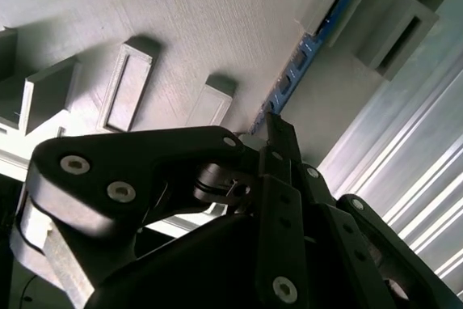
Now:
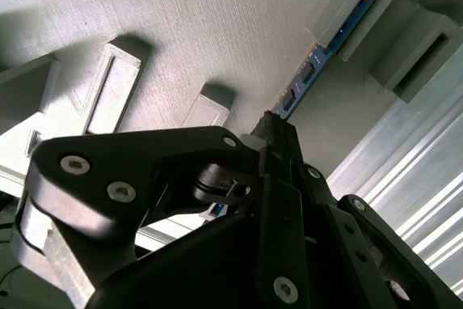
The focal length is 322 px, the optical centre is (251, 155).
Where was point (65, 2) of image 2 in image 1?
[84, 10]
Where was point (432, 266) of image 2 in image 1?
[431, 238]
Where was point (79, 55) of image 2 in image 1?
[98, 56]
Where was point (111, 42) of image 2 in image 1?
[125, 42]
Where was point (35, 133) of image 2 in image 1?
[61, 129]
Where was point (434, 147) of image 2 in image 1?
[422, 123]
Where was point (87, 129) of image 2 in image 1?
[107, 122]
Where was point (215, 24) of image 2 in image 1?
[215, 21]
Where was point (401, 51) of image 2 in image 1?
[381, 35]
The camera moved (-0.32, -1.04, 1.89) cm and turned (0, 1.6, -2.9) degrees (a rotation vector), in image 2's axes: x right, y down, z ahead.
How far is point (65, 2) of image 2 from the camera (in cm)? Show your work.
Match in image 1: (84, 10)
Lens distortion: small
Without the rotation = (84, 10) rotated by (0, -1.6, 2.9) degrees = (80, -1)
Shift in x = 80 - 65 = 15 px
Pixels from centre = 80 - 251 = -171 px
Depth = (focal length * move right - pixels from centre * move ahead) / shift = (322 * (-0.32) - (-171) * 1.89) / 15 = (-103.04 - (-323.19)) / 15 = 220.15 / 15 = 14.7 cm
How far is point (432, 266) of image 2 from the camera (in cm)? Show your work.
Match in image 1: (431, 238)
Lens distortion: small
Without the rotation = (431, 238) rotated by (0, -1.6, 2.9) degrees = (415, 245)
Shift in y = 245 - 266 = -21 px
Pixels from centre = 245 - 155 = 90 px
Depth = (focal length * move down - pixels from centre * move ahead) / shift = (322 * (-1.04) - 90 * 1.89) / (-21) = (-334.88 - 170.1) / (-21) = -504.98 / (-21) = 24.0 cm
